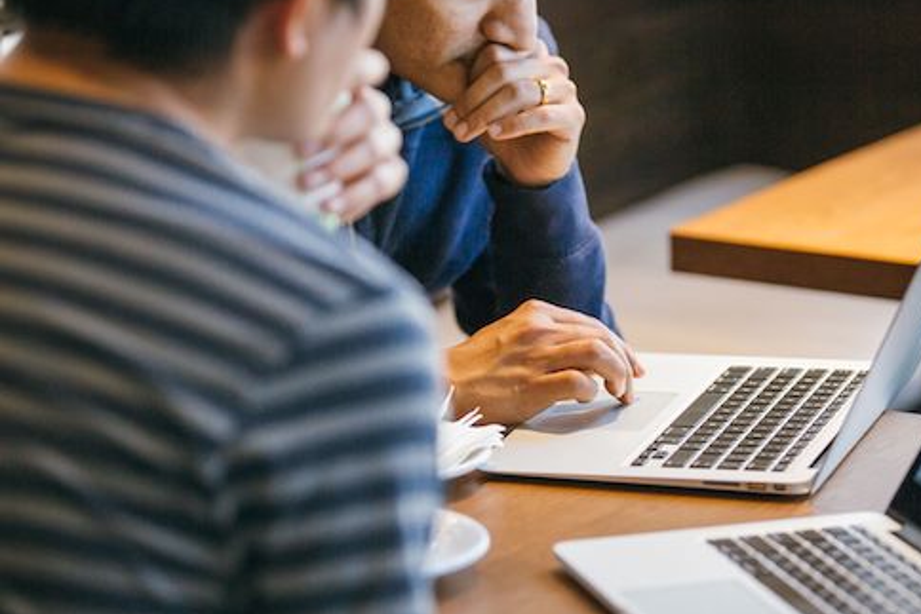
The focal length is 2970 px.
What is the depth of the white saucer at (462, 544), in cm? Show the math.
Edge pixels: (443, 508), (443, 577)
True span ≈ 4.4 cm
Apparent span = 577 − 508 = 69 px
Depth = focal length × true span ÷ apparent span = 2970 × 4.4 ÷ 69 = 189.4 cm
